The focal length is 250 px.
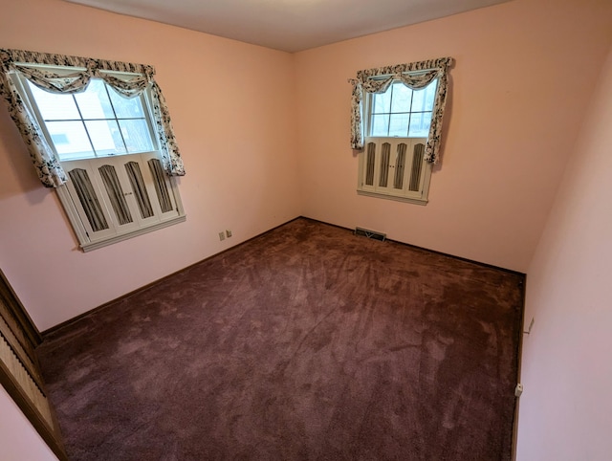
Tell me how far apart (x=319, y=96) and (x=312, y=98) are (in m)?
0.15

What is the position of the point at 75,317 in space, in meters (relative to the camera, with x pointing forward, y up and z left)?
(2.33, -0.81, 2.16)

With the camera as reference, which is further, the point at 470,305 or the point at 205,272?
the point at 205,272

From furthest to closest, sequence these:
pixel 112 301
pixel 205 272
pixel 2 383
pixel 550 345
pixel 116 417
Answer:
1. pixel 205 272
2. pixel 112 301
3. pixel 116 417
4. pixel 550 345
5. pixel 2 383

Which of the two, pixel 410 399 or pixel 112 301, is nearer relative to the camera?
pixel 410 399

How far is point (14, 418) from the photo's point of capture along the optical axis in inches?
38.1

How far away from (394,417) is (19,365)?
2.19 m

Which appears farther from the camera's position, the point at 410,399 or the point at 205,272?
the point at 205,272

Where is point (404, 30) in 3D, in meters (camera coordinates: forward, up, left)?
(2.65, 2.12, -1.05)

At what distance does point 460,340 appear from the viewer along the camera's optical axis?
77.7 inches

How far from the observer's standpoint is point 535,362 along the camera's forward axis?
4.68ft

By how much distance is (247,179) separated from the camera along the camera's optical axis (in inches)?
140

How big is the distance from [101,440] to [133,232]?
174cm

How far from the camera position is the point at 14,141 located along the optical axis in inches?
72.3

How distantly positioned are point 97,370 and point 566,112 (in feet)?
14.1

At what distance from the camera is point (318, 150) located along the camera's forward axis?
391cm

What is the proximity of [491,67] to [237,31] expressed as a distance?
8.37 ft

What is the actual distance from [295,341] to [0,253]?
235 cm

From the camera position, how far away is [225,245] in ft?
11.5

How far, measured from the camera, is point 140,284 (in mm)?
2715

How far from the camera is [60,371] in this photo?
1858 millimetres

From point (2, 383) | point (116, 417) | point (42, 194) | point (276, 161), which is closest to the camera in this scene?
point (2, 383)

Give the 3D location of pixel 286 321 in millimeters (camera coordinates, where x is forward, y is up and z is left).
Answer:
(2240, -820, 176)
